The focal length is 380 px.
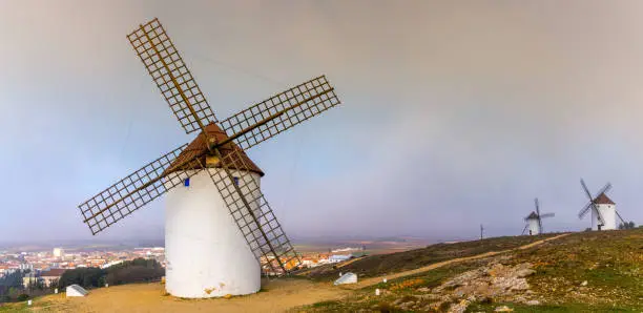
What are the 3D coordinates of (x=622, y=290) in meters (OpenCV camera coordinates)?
(10.48, 4.66, 13.29)

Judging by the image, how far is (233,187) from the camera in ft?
64.3

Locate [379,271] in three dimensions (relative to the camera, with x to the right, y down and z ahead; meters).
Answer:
(4.17, 8.23, 27.31)

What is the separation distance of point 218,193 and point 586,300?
1580 centimetres

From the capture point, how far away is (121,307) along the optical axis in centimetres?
1734

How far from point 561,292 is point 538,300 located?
1576mm

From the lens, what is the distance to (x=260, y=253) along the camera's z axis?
2072 centimetres

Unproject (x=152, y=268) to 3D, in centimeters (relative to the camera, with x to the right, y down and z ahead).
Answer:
(-2307, 1531, 5222)

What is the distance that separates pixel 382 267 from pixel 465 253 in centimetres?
682

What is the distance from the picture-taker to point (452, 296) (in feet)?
48.6

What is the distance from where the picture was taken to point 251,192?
63.7 ft

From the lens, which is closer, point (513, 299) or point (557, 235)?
point (513, 299)

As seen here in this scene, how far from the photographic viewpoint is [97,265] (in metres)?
60.2

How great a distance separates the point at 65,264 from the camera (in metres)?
72.8

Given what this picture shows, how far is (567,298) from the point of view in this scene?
42.4ft

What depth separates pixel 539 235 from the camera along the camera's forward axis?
3978cm

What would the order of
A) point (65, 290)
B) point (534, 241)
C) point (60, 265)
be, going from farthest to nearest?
point (60, 265) → point (534, 241) → point (65, 290)

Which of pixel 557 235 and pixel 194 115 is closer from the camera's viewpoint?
pixel 194 115

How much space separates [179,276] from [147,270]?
3203 cm

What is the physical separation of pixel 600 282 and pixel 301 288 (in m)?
14.3

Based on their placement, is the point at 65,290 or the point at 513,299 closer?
the point at 513,299

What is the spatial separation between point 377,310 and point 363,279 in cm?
1003

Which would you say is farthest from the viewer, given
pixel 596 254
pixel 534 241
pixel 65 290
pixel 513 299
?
pixel 534 241
